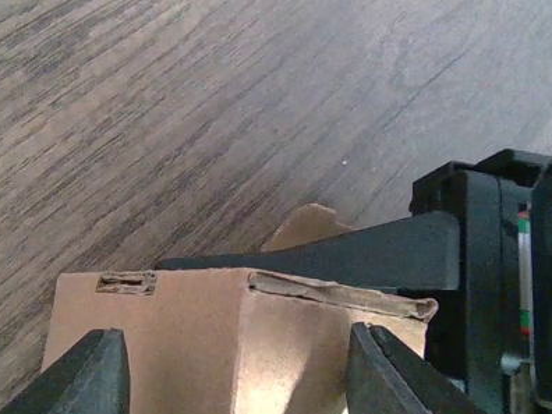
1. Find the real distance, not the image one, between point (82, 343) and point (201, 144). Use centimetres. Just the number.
10
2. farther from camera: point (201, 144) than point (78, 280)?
Yep
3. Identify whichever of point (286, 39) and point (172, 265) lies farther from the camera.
point (286, 39)
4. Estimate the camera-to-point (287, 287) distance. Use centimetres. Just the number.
9
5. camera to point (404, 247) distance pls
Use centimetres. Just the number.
14
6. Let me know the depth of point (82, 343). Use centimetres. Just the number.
8
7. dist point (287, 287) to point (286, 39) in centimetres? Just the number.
13
